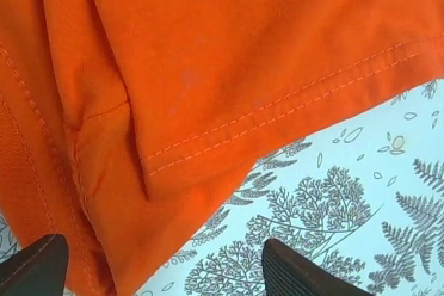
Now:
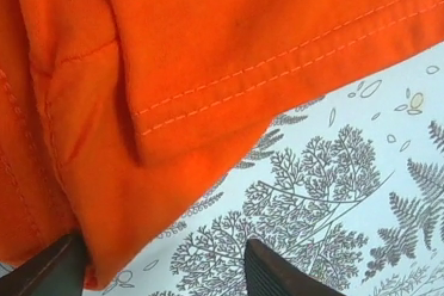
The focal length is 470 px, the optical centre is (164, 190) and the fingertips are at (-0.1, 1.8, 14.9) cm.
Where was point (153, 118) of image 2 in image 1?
[157, 162]
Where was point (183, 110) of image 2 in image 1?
[181, 155]
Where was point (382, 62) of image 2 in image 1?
[345, 113]
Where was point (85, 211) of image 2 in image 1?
[105, 237]
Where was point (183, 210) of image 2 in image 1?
[190, 241]
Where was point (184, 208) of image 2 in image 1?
[190, 239]
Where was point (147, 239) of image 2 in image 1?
[160, 262]
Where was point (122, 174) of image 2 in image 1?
[135, 207]
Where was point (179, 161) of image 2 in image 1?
[181, 196]
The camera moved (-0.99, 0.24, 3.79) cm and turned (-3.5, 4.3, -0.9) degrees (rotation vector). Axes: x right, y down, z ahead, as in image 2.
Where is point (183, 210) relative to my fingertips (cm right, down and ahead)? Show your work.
Same point in image 1: (190, 241)
Lens distortion: small
Without the rotation = (190, 241) rotated by (3.5, -4.3, 0.9) degrees = (154, 212)
Parallax in x = 154 - 183 = -29 px
Pixels from centre = 154 - 164 = -10 px
Depth = (focal length * move right - pixels from centre * move ahead) / parallax = (470 * (-0.99) - (-10) * 3.79) / (-29) = (-465.3 - (-37.9)) / (-29) = -427.4 / (-29) = 14.7 cm
Right of the camera = (x - centre x) * depth / focal length = (183 - 164) * 14.7 / 470 = 0.6 cm
Down from the camera = (y - centre y) * depth / focal length = (210 - 190) * 14.7 / 470 = 0.6 cm
Offset = (right, down, depth) - fingertips = (0.6, 0.6, 14.7) - (-0.1, 1.8, 14.9) = (0.7, -1.2, -0.2) cm
Between the fingers? maybe
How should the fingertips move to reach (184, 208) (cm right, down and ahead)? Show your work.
Same point in image 1: (190, 239)
Lens distortion: small
Without the rotation = (190, 239) rotated by (3.5, -4.3, 0.9) degrees = (154, 210)
Parallax in x = 154 - 184 = -30 px
Pixels from centre = 154 - 164 = -10 px
Depth = (focal length * move right - pixels from centre * move ahead) / parallax = (470 * (-0.99) - (-10) * 3.79) / (-30) = (-465.3 - (-37.9)) / (-30) = -427.4 / (-30) = 14.2 cm
Right of the camera = (x - centre x) * depth / focal length = (184 - 164) * 14.2 / 470 = 0.6 cm
Down from the camera = (y - centre y) * depth / focal length = (208 - 190) * 14.2 / 470 = 0.5 cm
Offset = (right, down, depth) - fingertips = (0.6, 0.5, 14.2) - (-0.1, 1.8, 14.9) = (0.7, -1.3, -0.7) cm
Between the fingers? maybe
